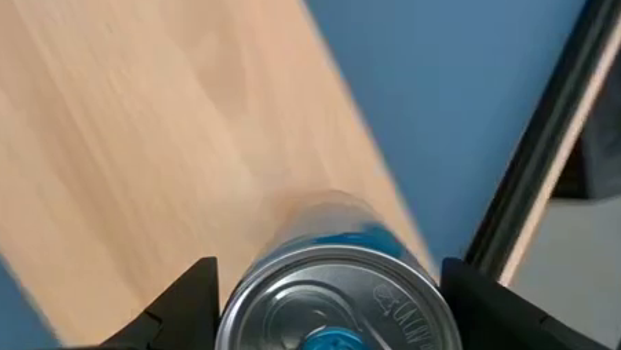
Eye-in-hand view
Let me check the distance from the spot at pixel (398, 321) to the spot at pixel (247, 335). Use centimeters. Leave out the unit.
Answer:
3.3
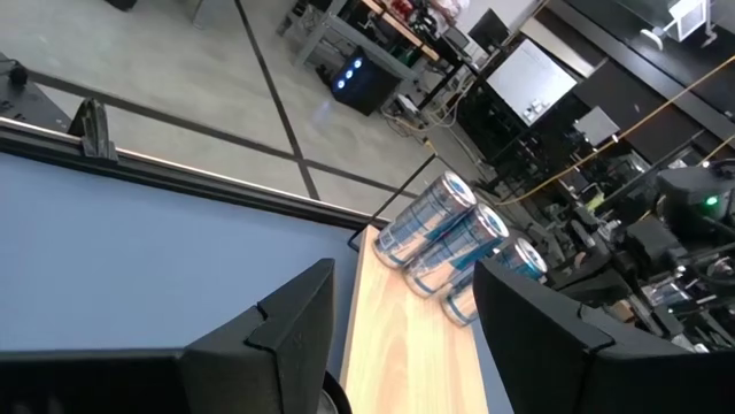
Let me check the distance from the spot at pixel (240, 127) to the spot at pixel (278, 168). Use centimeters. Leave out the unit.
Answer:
31.8
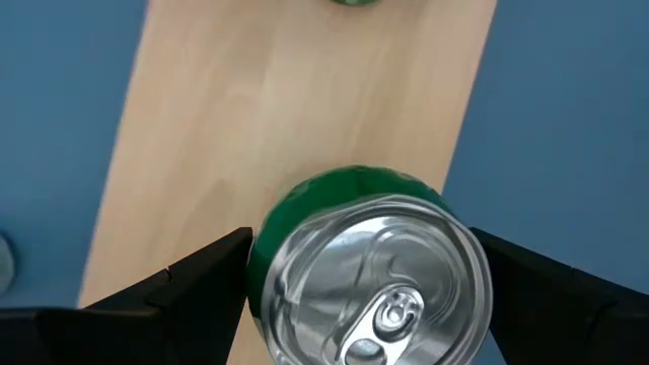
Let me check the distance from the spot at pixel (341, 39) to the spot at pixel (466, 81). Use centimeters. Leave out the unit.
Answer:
8.7
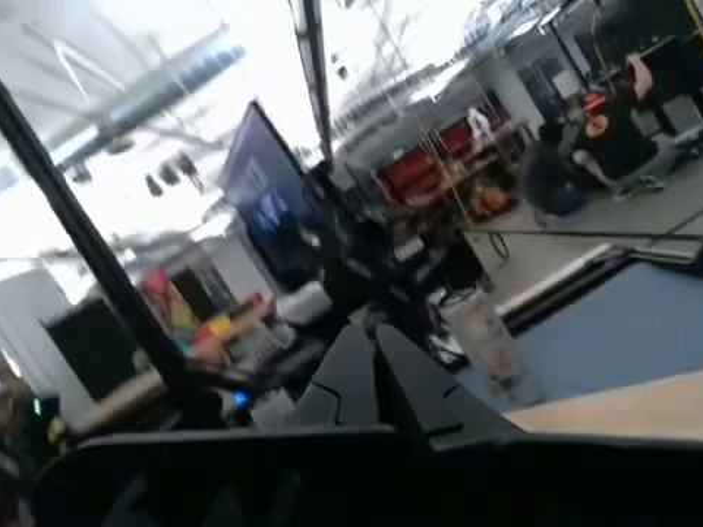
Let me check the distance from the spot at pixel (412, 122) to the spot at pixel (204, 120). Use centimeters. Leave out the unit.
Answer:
182.7
